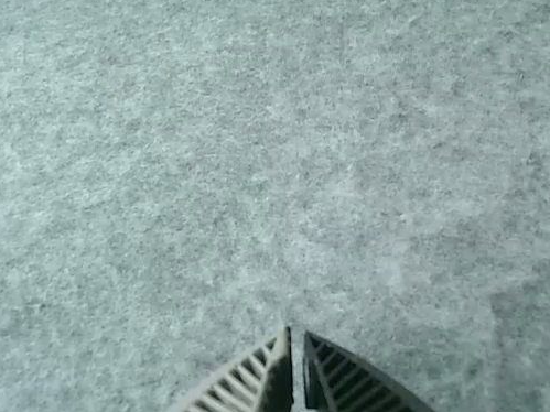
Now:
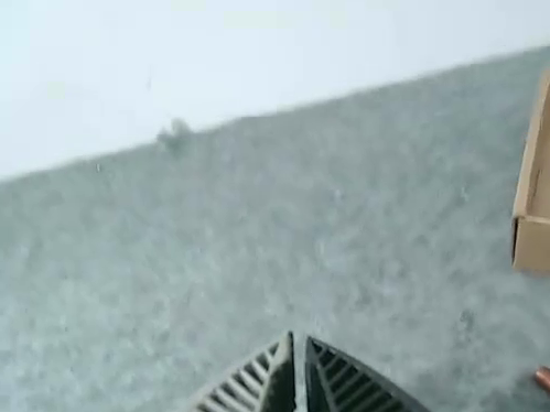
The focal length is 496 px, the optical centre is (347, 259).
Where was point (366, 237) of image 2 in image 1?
[412, 36]
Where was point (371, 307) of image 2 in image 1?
[409, 128]
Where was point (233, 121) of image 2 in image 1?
out of view
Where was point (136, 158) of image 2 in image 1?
out of view
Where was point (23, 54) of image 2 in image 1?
out of view
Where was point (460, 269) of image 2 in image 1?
[534, 97]
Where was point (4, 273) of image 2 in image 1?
out of view
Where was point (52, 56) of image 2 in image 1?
out of view
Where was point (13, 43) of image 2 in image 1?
out of view
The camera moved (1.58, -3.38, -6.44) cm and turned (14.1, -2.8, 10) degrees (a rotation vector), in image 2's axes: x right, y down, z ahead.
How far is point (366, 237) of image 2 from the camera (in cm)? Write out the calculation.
Match in image 1: (412, 36)
Lens distortion: small
Corrected for the turn = (412, 36) rotated by (-14.1, 2.8, -10) degrees = (404, 160)
Shift in y = 160 - 237 = -77 px
Pixels from centre = 160 - 259 = -99 px
Depth = (focal length · move down - pixels from centre · move ahead) / shift = (496 · (-3.38) - (-99) · (-6.44)) / (-77) = (-1676.48 - 637.56) / (-77) = -2314.04 / (-77) = 30.1 cm
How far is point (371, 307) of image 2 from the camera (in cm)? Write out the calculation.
Match in image 1: (409, 128)
Lens distortion: small
Corrected for the turn = (409, 128) rotated by (-14.1, 2.8, -10) degrees = (419, 241)
Shift in y = 241 - 307 = -66 px
Pixels from centre = 241 - 259 = -18 px
Depth = (focal length · move down - pixels from centre · move ahead) / shift = (496 · (-3.38) - (-18) · (-6.44)) / (-66) = (-1676.48 - 115.92) / (-66) = -1792.4 / (-66) = 27.2 cm
